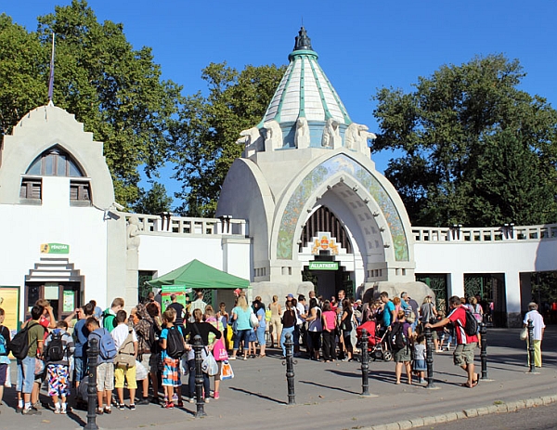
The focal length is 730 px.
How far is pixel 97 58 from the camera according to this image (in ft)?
120

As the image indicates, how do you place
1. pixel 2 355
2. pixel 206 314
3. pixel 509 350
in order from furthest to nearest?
pixel 509 350
pixel 206 314
pixel 2 355

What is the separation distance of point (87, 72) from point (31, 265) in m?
16.9

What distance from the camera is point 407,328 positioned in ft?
48.9

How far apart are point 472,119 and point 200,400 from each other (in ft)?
121

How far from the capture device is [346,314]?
746 inches

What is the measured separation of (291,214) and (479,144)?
60.7 feet

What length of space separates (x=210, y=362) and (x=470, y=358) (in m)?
5.13

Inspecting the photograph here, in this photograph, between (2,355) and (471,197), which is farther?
(471,197)

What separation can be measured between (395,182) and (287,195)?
2026 cm

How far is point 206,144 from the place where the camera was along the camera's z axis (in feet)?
142

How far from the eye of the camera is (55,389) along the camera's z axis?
11984 mm

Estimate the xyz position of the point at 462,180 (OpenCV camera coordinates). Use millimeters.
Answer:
(10939, -2039, 43438)

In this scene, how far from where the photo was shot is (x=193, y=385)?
12.8 m

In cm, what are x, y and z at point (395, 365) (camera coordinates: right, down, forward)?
(283, 366, 1780)

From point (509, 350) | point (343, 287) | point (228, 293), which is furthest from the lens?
point (343, 287)

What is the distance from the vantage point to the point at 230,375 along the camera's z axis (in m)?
13.6

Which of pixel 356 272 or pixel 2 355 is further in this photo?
pixel 356 272

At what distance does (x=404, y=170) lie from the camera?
1829 inches

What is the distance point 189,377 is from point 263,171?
59.3 feet

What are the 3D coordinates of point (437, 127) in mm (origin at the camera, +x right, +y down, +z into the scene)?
(9526, -5221, 43781)

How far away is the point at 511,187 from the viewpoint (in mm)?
37438

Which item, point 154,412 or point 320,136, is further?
point 320,136
